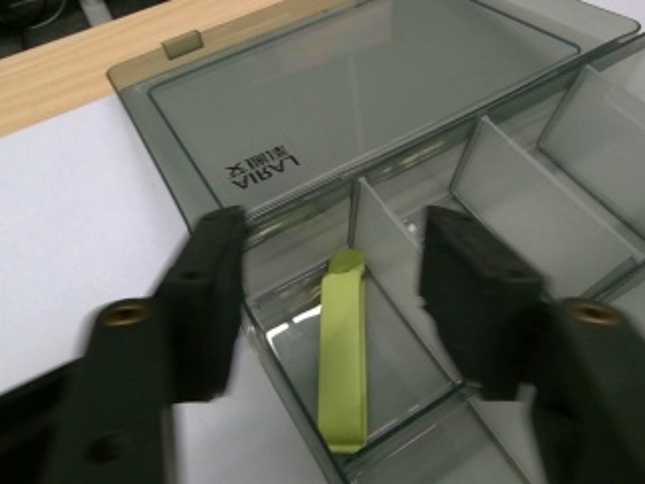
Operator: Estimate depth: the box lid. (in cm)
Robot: 20.2
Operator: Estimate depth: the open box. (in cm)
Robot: 13.9
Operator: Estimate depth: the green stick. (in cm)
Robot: 13.4
